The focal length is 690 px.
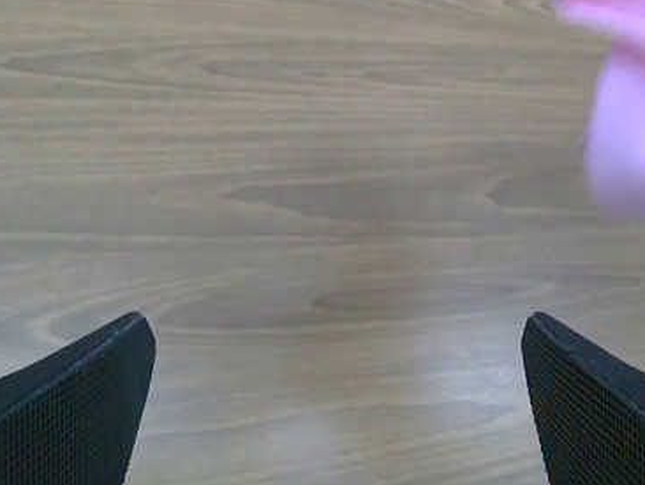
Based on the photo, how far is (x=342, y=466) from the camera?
406mm

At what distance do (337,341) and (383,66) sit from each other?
0.689 feet

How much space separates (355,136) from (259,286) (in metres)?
0.129

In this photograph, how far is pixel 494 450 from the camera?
43.4 cm

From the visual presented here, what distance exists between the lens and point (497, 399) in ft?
1.460

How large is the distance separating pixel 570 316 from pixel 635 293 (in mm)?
64

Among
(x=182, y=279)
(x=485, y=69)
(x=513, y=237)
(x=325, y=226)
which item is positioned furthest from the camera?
(x=485, y=69)

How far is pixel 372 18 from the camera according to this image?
520 millimetres

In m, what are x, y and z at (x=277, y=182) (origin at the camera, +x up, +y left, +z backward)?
(0.039, 0.029, -0.454)

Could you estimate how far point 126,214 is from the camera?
0.421 m

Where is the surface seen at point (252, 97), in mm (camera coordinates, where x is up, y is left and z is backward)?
(98, 46, -469)

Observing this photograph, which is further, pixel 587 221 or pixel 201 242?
pixel 587 221

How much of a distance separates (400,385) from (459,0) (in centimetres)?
31.4

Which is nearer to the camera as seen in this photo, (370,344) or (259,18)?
(370,344)

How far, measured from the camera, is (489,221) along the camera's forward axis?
1.603 feet

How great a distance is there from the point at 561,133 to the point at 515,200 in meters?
0.080

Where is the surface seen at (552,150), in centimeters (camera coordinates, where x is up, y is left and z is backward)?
(7.1, -17.9, -52.6)

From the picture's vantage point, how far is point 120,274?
408 millimetres

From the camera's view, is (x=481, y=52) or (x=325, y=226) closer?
(x=325, y=226)

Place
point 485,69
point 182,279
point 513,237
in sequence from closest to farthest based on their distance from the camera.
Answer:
point 182,279 < point 513,237 < point 485,69

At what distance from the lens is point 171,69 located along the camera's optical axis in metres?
0.460

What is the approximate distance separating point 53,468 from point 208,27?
0.416 m

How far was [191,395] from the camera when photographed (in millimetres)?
397
